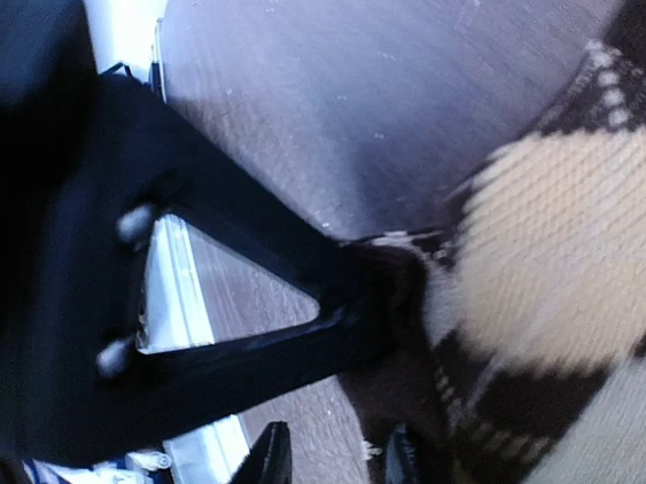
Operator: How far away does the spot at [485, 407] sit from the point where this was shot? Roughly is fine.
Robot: Around 75 millimetres
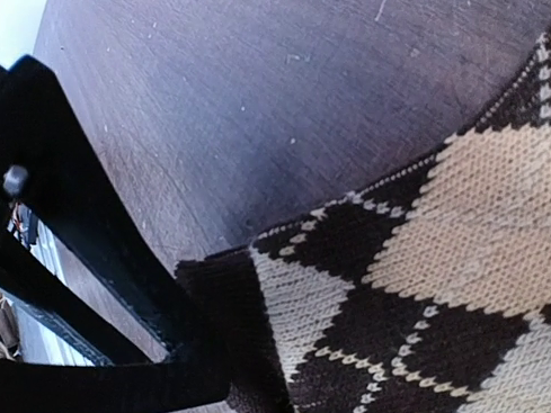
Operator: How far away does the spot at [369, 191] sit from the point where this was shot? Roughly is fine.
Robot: Around 73 millimetres
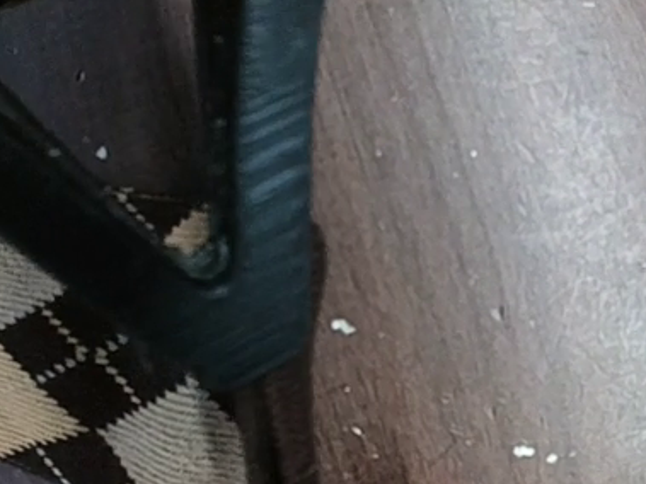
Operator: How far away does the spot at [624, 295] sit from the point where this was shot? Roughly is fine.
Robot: Around 118 millimetres
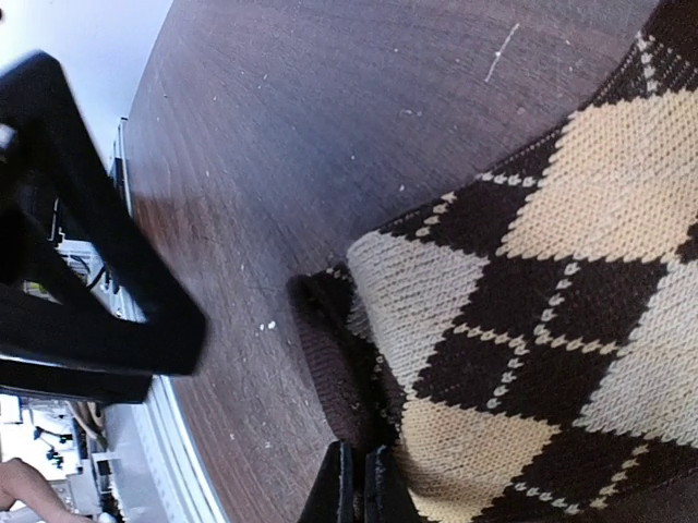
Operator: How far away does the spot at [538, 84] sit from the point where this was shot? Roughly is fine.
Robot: Around 71 millimetres
